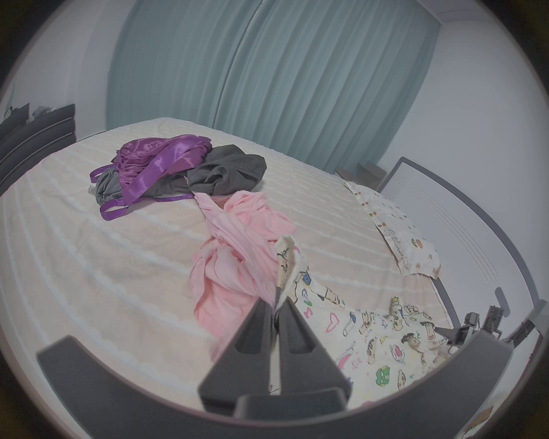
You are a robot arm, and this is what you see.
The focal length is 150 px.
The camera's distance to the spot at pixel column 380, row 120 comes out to 41.9 in.
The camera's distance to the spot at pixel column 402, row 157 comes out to 37.9 in.
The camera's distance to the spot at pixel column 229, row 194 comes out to 12.9 in.
